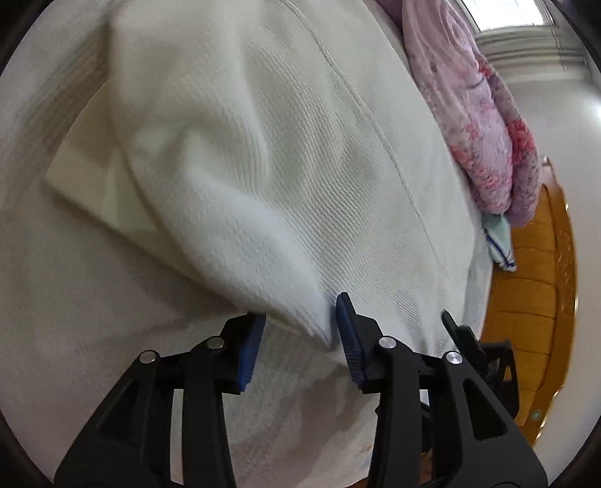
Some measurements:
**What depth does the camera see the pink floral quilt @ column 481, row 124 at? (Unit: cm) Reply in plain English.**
From the viewpoint of this photo, the pink floral quilt @ column 481, row 124 is 38.9 centimetres away.

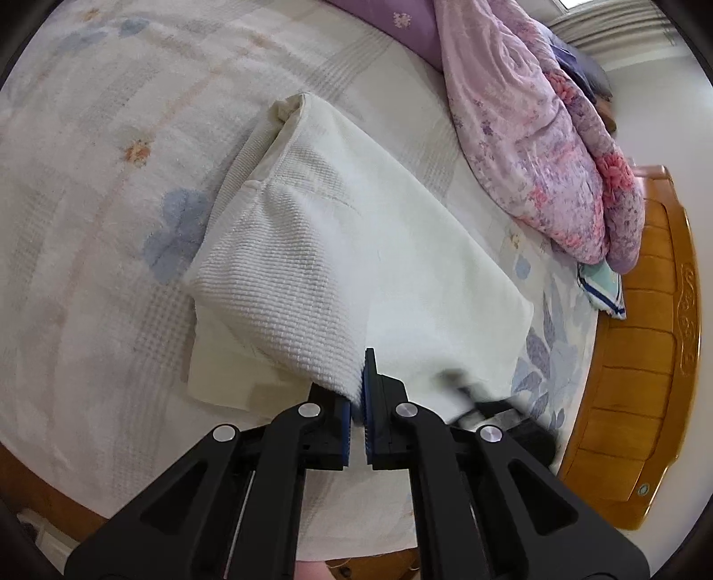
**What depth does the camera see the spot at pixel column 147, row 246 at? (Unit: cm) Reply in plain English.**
From the viewpoint of this photo, the spot at pixel column 147, row 246 is 20.3 centimetres away.

